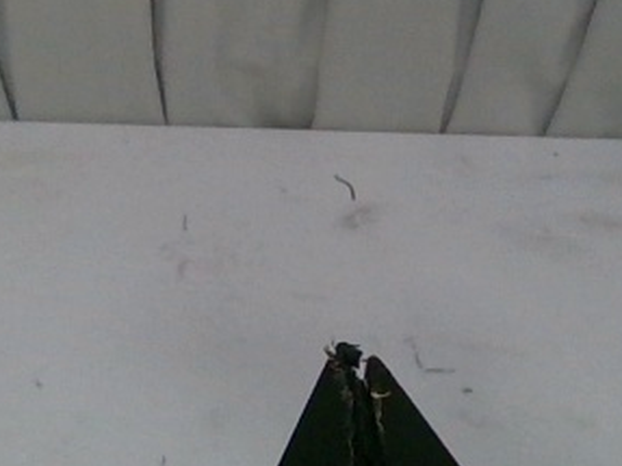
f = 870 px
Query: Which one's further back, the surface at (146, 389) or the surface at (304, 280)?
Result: The surface at (304, 280)
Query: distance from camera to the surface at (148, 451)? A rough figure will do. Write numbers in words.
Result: Forty-three centimetres
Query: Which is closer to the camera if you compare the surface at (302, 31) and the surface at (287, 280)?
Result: The surface at (287, 280)
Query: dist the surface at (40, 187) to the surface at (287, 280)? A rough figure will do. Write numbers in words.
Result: Twenty centimetres
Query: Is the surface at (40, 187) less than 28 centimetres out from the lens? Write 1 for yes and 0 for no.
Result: 0
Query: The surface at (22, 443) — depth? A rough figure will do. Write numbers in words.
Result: Forty-three centimetres
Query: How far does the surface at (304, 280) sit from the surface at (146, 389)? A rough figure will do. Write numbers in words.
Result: Thirteen centimetres
